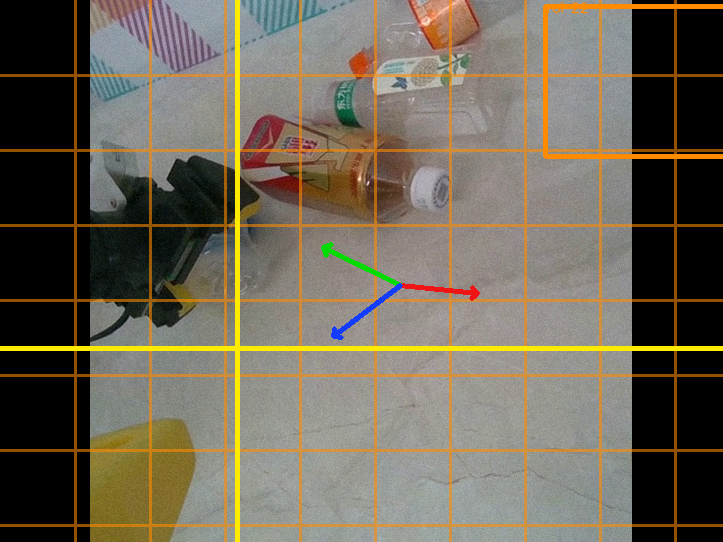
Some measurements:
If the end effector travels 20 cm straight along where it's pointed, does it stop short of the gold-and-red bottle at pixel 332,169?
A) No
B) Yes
B

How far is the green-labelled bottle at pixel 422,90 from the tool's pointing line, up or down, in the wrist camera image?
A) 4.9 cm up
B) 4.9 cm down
A

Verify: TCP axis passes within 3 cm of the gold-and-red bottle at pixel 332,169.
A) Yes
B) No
B

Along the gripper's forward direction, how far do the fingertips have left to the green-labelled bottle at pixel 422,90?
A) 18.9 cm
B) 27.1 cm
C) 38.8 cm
B

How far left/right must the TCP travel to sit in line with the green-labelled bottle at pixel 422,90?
1.0 cm to the right

